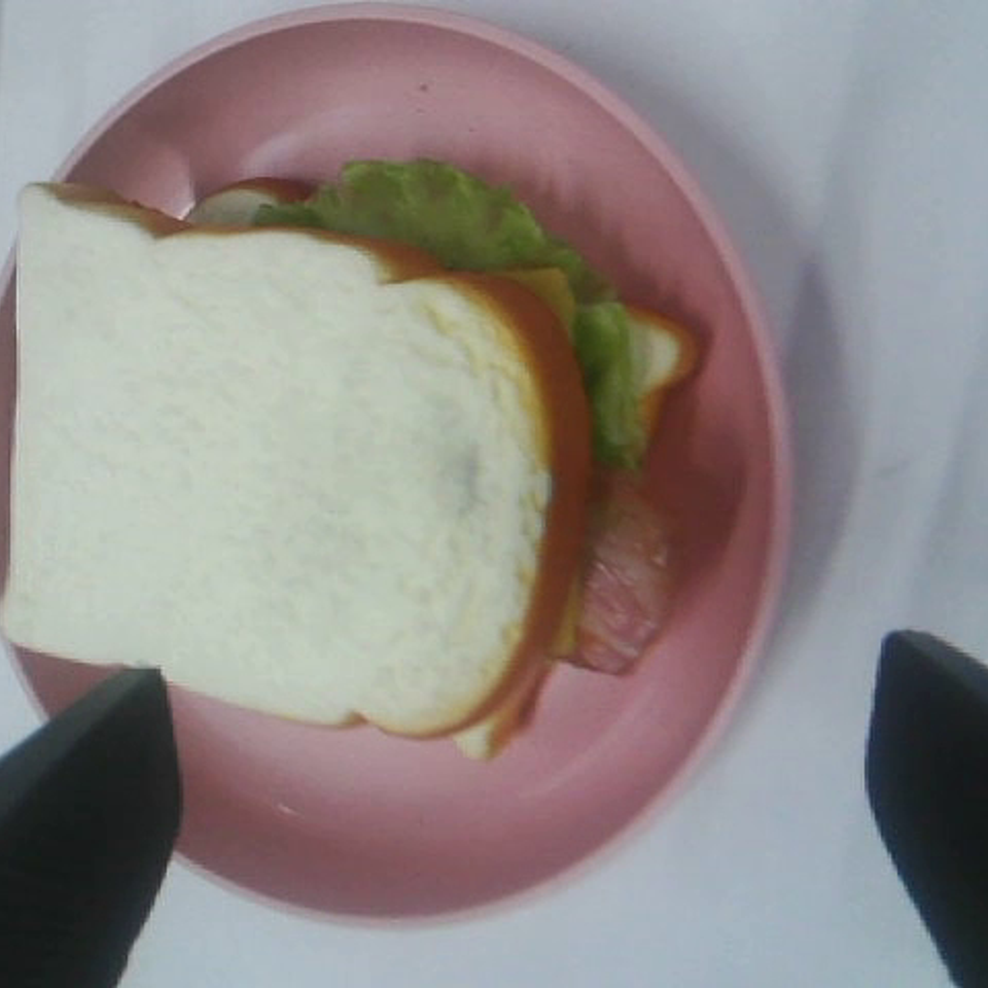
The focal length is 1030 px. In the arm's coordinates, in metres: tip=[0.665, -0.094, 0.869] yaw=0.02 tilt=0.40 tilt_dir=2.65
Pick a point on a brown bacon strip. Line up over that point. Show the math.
Brown bacon strip: at (616, 589)
Spot straight below the gripper: (651, 538)
Offset right in the image: about -0.006 m
Offset up in the image: about -0.010 m
Image right, in the arm's axes = (cos(yaw), sin(yaw)) = (cos(0.02), sin(0.02)) = (1.000, 0.020)
Image up, in the arm's axes = (-sin(yaw), cos(yaw)) = (-0.020, 1.000)
Move = offset right * image right + offset up * image up = -0.006 * (1.000, 0.020) + (-0.010) * (-0.020, 1.000) = (-0.006, -0.010) m
New position = tip + move = (0.665, -0.094) + (-0.006, -0.010) = (0.659, -0.104) m
Distance to move = sqrt((-0.006)^2 + (-0.010)^2) = 0.012 m
Lined up before moving (within 0.02 m)? 0.012 < 0.02, so yes
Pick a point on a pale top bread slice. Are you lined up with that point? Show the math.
Pale top bread slice: at (268, 474)
Spot straight below the gripper: (651, 538)
Offset right in the image: about -0.074 m
Offset up in the image: about 0.011 m
Image right, in the arm's axes = (cos(yaw), sin(yaw)) = (cos(0.02), sin(0.02)) = (1.000, 0.020)
Image up, in the arm's axes = (-sin(yaw), cos(yaw)) = (-0.020, 1.000)
Move = offset right * image right + offset up * image up = -0.074 * (1.000, 0.020) + 0.011 * (-0.020, 1.000) = (-0.074, 0.010) m
New position = tip + move = (0.665, -0.094) + (-0.074, 0.010) = (0.591, -0.084) m
Distance to move = sqrt((-0.074)^2 + 0.010^2) = 0.075 m
Lined up (within 0.02 m)? 0.075 >= 0.02, so no
